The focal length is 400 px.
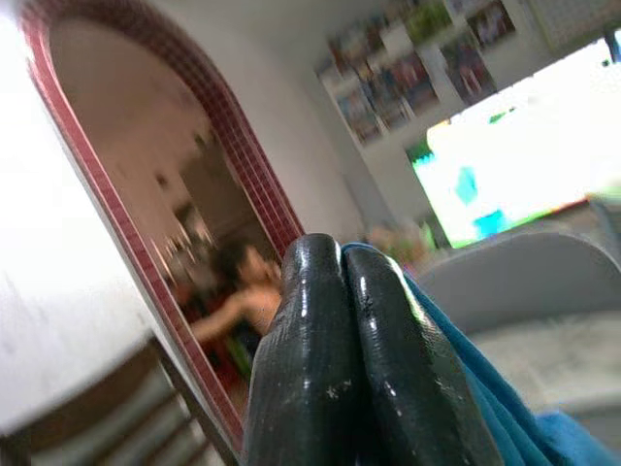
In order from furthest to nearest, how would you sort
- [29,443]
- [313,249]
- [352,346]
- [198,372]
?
[198,372] → [29,443] → [313,249] → [352,346]

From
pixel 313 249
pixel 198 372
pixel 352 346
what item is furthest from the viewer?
pixel 198 372

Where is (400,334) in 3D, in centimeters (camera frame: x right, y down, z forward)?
(1.4, 1.7, 6.3)

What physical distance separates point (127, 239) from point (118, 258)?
89mm

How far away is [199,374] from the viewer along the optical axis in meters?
1.19

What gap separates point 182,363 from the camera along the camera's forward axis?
1.19m

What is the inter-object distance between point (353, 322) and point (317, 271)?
14 mm

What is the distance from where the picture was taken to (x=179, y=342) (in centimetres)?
126.4

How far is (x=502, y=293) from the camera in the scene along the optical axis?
840mm

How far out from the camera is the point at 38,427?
814 mm

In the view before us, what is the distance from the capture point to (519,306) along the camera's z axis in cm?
82.8

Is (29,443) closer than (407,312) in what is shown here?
No

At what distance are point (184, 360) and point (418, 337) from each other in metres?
1.28

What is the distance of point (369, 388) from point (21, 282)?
1.20m

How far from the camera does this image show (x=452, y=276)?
2.871 ft

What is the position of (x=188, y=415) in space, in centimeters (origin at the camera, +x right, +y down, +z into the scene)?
(-33.5, 49.6, 104.3)

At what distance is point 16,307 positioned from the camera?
0.95m

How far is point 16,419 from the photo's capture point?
0.83 metres

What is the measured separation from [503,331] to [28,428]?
1.02 meters

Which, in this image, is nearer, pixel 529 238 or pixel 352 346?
pixel 352 346

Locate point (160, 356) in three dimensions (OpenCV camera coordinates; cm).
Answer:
(-42.4, 34.9, 107.9)

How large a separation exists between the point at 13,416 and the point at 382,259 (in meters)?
1.07

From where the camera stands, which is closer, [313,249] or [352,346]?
[352,346]
